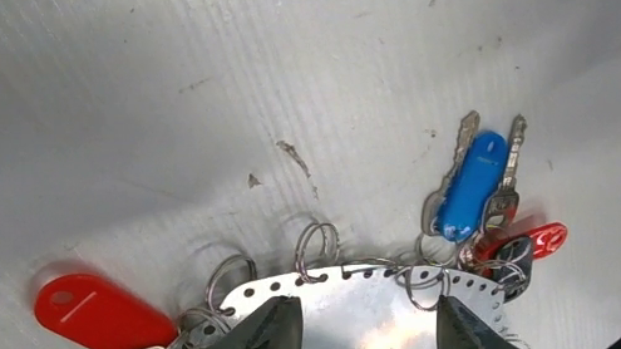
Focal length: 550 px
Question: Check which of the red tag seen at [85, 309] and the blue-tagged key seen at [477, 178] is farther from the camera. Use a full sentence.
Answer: Out of the red tag seen at [85, 309] and the blue-tagged key seen at [477, 178], the one further from the camera is the blue-tagged key.

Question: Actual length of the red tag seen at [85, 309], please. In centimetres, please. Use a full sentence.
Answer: The estimate for the length of the red tag seen at [85, 309] is 4.3 centimetres.

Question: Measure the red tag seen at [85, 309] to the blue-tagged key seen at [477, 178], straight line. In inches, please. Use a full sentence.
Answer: The distance from the red tag seen at [85, 309] to the blue-tagged key seen at [477, 178] is 6.0 inches.

